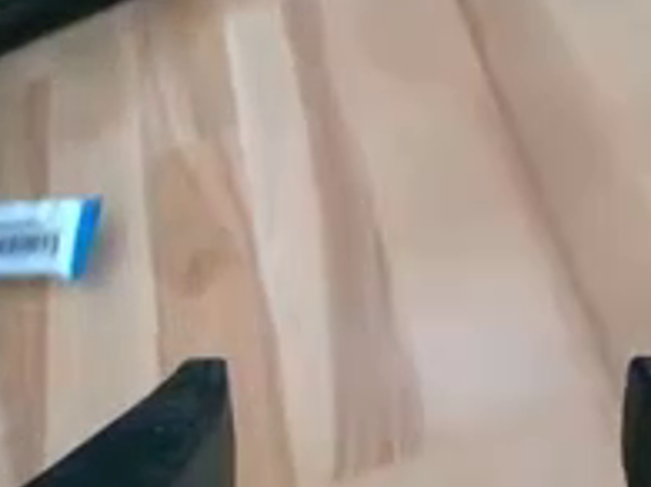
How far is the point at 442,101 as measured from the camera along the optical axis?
15.74 inches

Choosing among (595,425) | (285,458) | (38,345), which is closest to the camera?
(595,425)

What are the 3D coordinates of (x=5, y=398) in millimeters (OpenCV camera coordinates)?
(-115, 56, 395)

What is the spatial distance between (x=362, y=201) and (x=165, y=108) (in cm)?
11.6

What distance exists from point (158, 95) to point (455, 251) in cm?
17.1

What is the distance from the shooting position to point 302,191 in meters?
0.40

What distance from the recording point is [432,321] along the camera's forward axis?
1.128ft

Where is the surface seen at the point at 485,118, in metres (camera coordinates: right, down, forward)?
(0.057, -0.045, 0.386)

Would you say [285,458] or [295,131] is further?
[295,131]

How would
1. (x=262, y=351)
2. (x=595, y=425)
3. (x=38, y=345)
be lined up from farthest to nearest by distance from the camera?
(x=38, y=345), (x=262, y=351), (x=595, y=425)

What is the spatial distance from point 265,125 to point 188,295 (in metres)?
0.08

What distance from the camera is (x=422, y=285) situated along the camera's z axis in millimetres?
353

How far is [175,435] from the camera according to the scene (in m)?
0.09

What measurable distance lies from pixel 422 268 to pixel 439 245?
0.033ft

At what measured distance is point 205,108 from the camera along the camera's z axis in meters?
0.45

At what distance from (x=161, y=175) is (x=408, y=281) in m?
0.13

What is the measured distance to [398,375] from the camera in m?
0.34

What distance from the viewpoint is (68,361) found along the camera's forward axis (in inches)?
15.50

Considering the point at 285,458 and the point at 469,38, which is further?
the point at 469,38

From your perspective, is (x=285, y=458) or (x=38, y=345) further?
(x=38, y=345)

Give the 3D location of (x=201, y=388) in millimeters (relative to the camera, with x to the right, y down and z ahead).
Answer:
(-11, 13, 97)

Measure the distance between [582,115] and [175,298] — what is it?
0.514 feet

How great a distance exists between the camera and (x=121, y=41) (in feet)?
1.64
